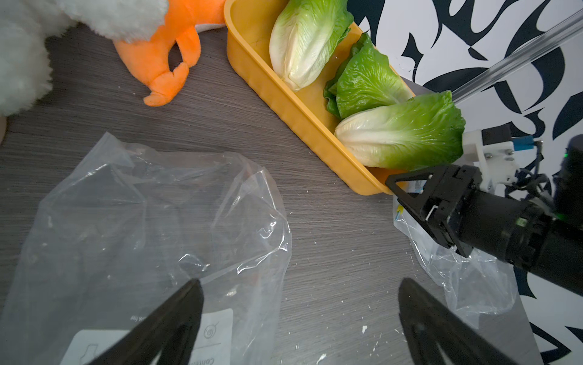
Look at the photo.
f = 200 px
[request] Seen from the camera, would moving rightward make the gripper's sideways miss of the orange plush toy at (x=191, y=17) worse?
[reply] yes
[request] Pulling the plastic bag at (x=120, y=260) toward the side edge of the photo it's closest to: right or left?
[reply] left
